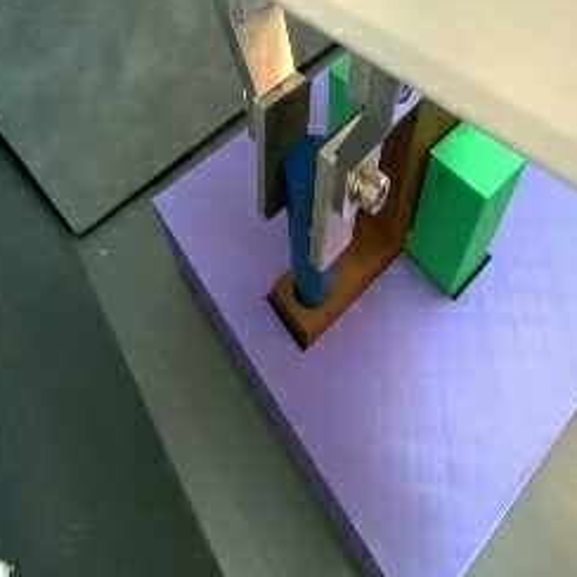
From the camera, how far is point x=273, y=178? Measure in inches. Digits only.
5.7
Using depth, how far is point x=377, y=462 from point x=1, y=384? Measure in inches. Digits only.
6.3
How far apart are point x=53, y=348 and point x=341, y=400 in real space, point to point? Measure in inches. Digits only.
6.0
